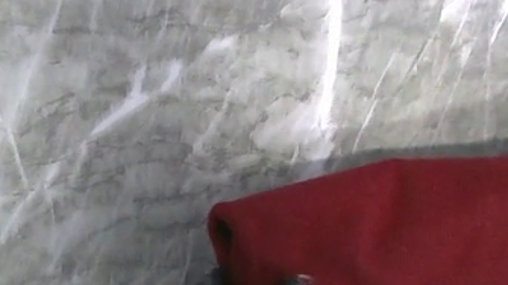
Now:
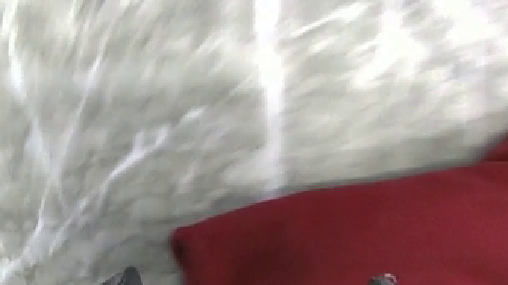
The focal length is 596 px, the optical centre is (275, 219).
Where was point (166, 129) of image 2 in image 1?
[178, 65]
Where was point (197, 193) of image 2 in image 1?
[218, 159]
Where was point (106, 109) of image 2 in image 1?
[90, 31]
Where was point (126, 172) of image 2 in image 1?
[118, 125]
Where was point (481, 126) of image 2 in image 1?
out of view
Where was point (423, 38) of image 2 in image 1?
out of view
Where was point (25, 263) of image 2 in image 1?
out of view
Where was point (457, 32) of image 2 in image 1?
out of view
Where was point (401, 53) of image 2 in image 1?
out of view
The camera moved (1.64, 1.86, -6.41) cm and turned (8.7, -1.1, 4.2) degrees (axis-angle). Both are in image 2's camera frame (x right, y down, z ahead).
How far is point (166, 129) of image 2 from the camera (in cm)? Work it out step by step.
Same point in image 1: (178, 65)
Lens distortion: small
Corrected for the turn = (178, 65) rotated by (-8.7, 1.1, -4.2) degrees = (185, 166)
Shift in y = 166 - 129 = 37 px
Pixels from centre = 166 - 219 = -53 px
Depth = (focal length * move down - pixels from centre * move ahead) / shift = (596 * 1.86 - (-53) * (-6.41)) / 37 = (1108.56 - 339.73) / 37 = 768.83 / 37 = 20.8 cm
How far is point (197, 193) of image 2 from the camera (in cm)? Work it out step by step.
Same point in image 1: (218, 159)
Lens distortion: small
Corrected for the turn = (218, 159) rotated by (-8.7, 1.1, -4.2) degrees = (229, 254)
Shift in y = 254 - 193 = 61 px
Pixels from centre = 254 - 219 = 35 px
Depth = (focal length * move down - pixels from centre * move ahead) / shift = (596 * 1.86 - 35 * (-6.41)) / 61 = (1108.56 - (-224.35)) / 61 = 1332.91 / 61 = 21.9 cm
